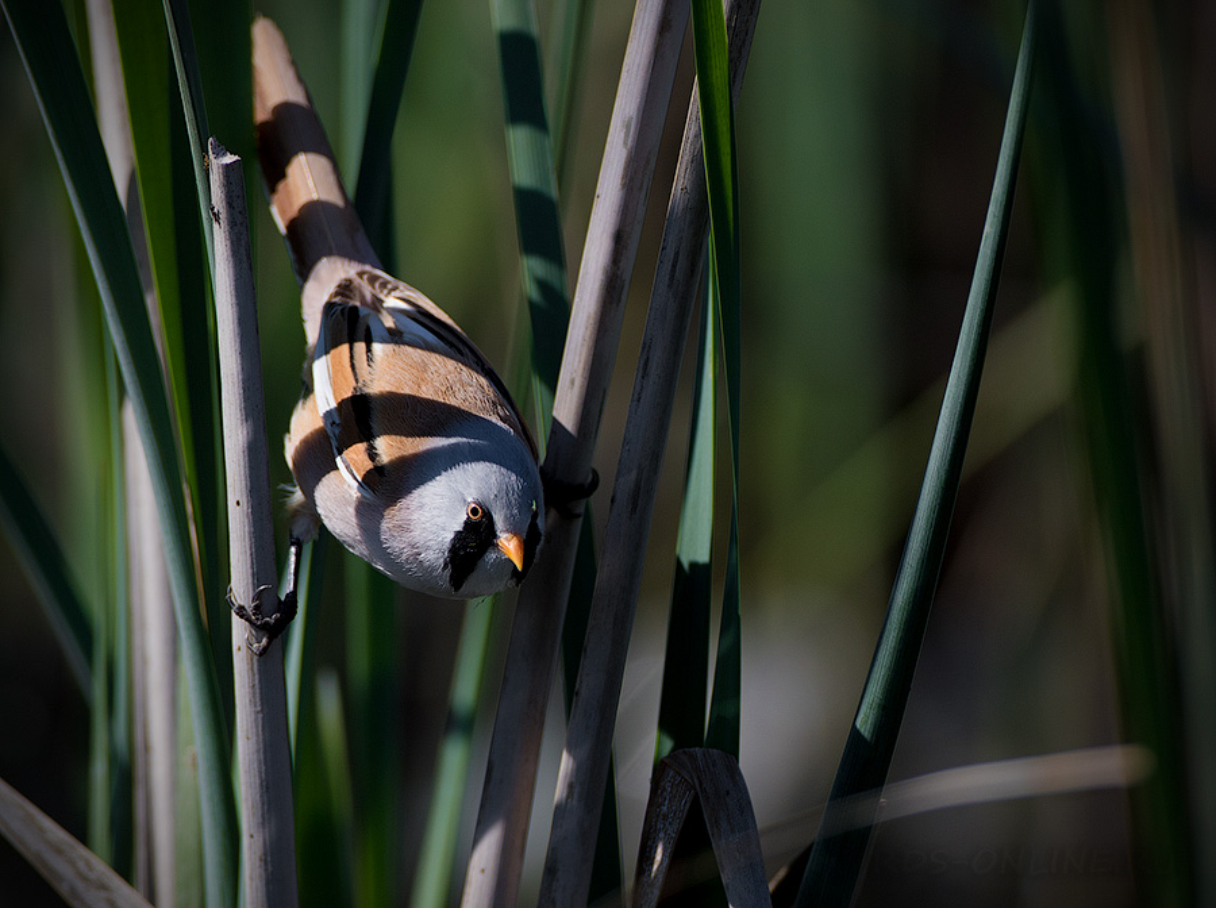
1. How far from the camera would you say the bird @ (x=387, y=389) is? Answer in a sentence.
The image puts the bird @ (x=387, y=389) at a depth of 32.6 cm.
2. Determine the additional camera distance of pixel (x=847, y=511) over pixel (x=272, y=64). Answer in a sentence.
The additional distance from the camera to pixel (x=847, y=511), beyond pixel (x=272, y=64), is 9.0 cm.
3. Can you tell how far pixel (x=292, y=188) is from the camera? Answer in a sentence.
From the lens, pixel (x=292, y=188) is about 33.8 cm away.
4. What distance is pixel (x=362, y=451) from the camera at? Answer in a sentence.
Pixel (x=362, y=451) has a depth from the camera of 31.8 cm.
5. Pixel (x=362, y=451) from the bird @ (x=387, y=389), distance? Answer in a sentence.
The vector from pixel (x=362, y=451) to the bird @ (x=387, y=389) has a length of 1.7 cm.
6. What's the as-the-crow-flies distance from pixel (x=292, y=188) to pixel (x=847, y=511)? Answer in a sentence.
In the real scene, pixel (x=292, y=188) and pixel (x=847, y=511) are separated by 18.3 cm, point to point.
